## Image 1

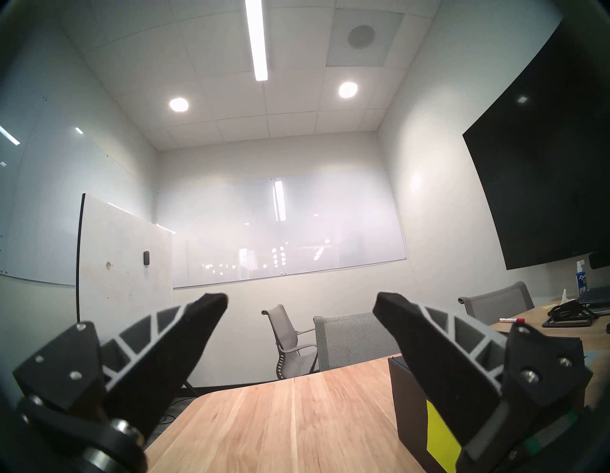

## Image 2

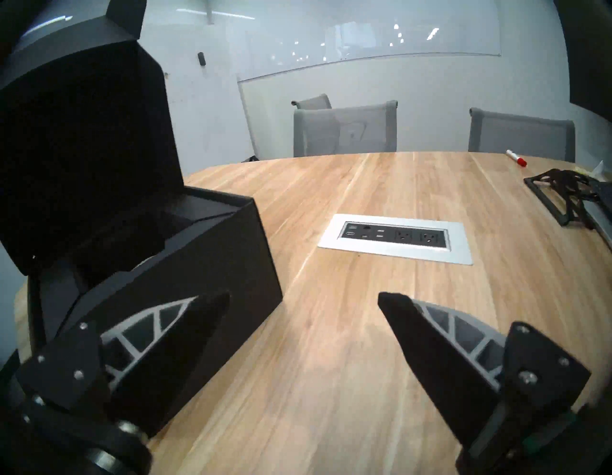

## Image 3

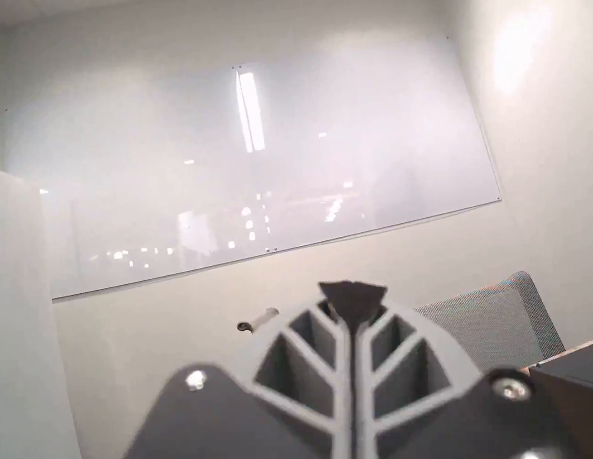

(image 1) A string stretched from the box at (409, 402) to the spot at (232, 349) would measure 8.1ft.
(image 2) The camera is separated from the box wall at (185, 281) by 0.6ft.
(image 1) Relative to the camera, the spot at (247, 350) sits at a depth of 7.8ft.
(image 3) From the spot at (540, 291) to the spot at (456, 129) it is 3.7ft.
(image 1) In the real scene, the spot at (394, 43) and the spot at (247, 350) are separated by 10.9ft, point to point.
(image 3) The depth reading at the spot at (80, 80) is 8.9ft.
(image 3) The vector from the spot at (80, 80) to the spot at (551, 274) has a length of 10.1ft.
